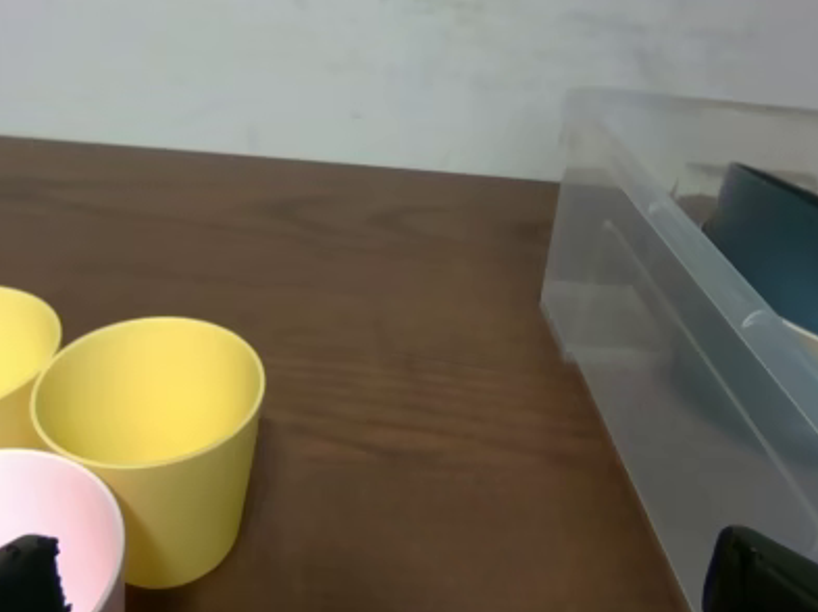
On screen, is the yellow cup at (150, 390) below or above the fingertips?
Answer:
above
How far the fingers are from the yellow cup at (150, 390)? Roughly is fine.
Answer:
200 mm
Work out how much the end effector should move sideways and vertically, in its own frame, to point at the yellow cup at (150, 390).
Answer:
left: 89 mm / down: 71 mm
